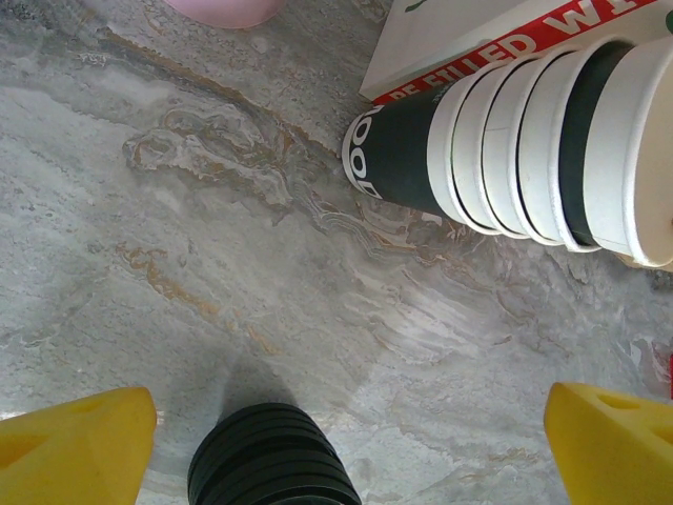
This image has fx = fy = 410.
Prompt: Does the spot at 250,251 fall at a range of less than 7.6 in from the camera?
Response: Nope.

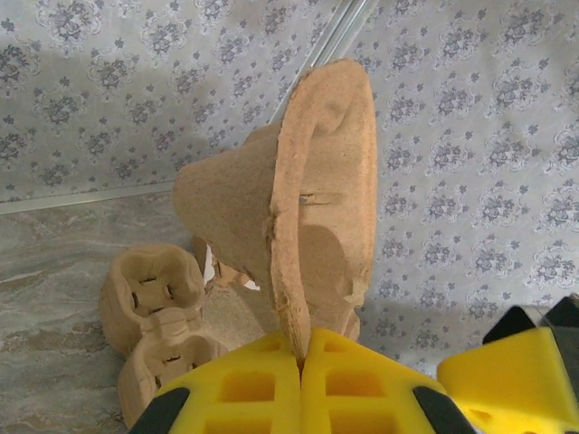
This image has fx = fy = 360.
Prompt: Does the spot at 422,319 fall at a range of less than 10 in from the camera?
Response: Nope.

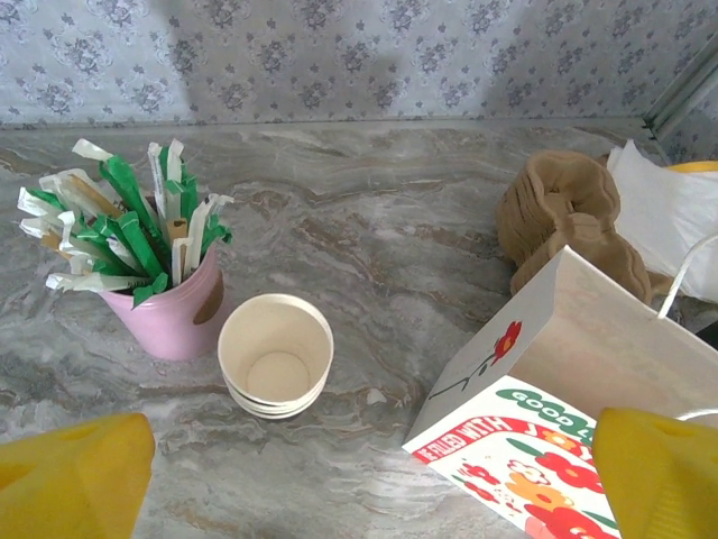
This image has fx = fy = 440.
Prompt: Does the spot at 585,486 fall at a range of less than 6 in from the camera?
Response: Nope.

